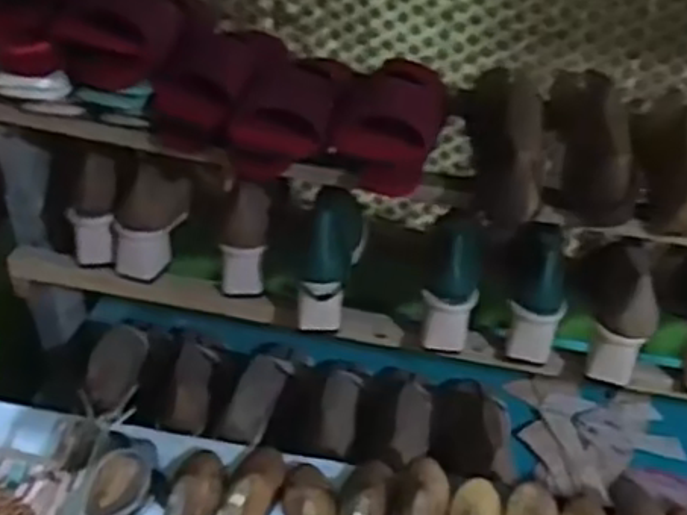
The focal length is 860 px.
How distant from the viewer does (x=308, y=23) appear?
1.121 m

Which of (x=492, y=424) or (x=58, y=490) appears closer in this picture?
(x=58, y=490)

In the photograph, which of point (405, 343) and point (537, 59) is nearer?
point (405, 343)

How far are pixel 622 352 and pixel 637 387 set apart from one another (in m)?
0.079

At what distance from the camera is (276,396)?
109.8 centimetres

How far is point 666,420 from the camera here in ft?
3.938

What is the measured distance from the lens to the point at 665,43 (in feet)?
3.399

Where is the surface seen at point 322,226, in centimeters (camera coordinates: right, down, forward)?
(-2.1, -3.1, 86.1)

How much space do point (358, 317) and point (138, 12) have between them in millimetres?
385

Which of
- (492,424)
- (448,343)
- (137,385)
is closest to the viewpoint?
(448,343)

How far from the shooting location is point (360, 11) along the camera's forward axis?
110.2cm

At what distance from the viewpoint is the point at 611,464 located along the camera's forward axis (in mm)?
1110

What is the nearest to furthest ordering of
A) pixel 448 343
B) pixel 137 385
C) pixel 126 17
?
pixel 126 17 → pixel 448 343 → pixel 137 385

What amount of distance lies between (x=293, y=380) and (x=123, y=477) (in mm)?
378

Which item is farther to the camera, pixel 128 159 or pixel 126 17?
pixel 128 159

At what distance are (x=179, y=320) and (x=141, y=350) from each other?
20.3cm

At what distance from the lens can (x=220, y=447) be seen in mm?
925

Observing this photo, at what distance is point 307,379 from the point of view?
3.662 ft

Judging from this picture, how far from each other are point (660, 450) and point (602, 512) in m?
0.324

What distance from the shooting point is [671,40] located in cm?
103.2

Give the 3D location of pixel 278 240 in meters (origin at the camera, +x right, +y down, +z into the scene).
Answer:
(-0.080, -0.021, 1.058)

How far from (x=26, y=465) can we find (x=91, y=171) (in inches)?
12.47

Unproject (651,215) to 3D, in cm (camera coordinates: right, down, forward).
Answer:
(28.1, -3.8, 77.2)
